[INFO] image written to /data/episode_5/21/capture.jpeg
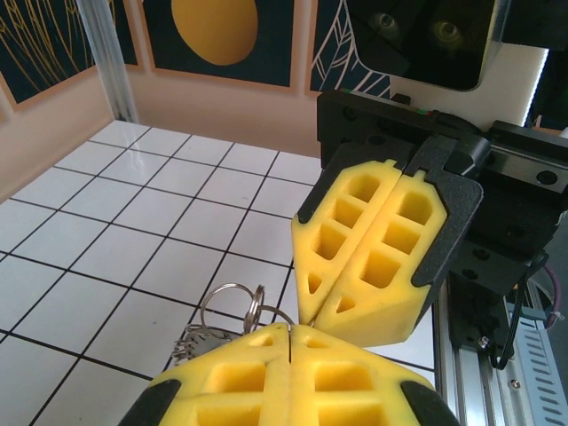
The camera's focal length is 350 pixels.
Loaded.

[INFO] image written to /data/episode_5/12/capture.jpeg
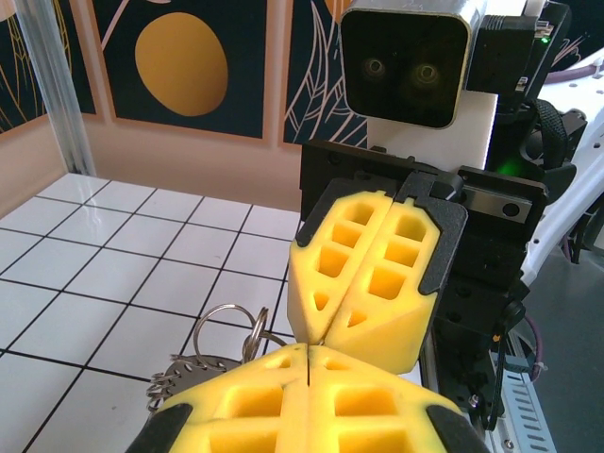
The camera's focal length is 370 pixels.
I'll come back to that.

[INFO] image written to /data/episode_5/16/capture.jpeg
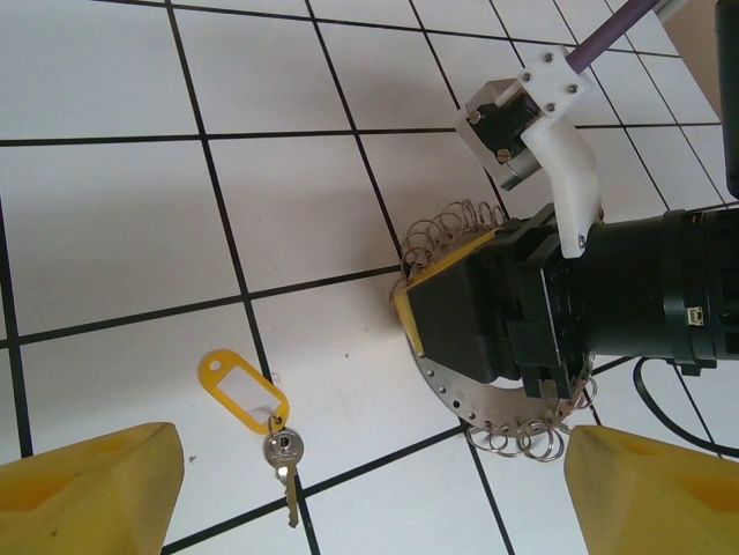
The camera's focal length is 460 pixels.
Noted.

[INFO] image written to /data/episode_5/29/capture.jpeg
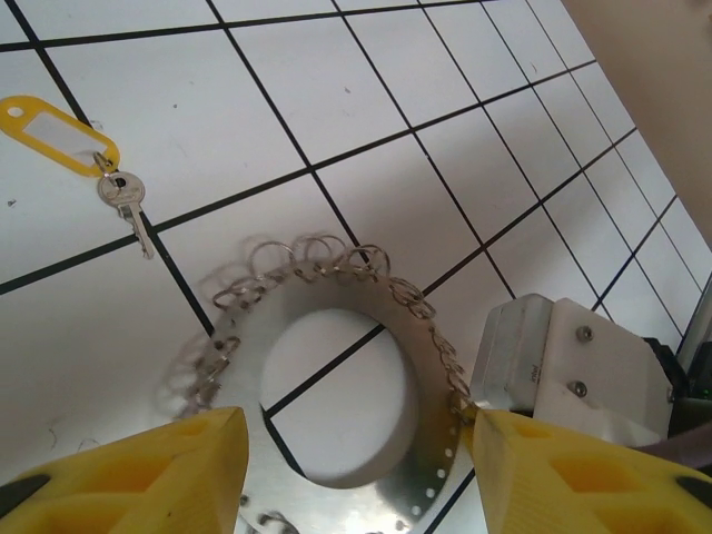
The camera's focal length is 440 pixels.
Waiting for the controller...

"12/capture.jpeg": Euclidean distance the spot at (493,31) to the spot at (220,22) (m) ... 0.626
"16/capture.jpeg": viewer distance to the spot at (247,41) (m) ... 0.304
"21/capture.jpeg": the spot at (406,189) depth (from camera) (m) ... 0.117
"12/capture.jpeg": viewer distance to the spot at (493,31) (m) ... 0.111
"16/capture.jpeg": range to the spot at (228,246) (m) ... 0.245
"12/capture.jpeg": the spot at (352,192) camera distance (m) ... 0.142
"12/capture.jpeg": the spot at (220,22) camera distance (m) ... 0.630
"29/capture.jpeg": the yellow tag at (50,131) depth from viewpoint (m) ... 0.190
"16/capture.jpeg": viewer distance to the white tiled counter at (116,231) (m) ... 0.225
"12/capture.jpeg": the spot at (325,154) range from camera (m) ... 0.165
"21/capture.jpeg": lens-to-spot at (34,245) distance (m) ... 0.523
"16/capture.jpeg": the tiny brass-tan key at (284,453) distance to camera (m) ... 0.216
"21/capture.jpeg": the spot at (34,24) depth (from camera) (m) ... 0.614
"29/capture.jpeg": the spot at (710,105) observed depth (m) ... 0.551
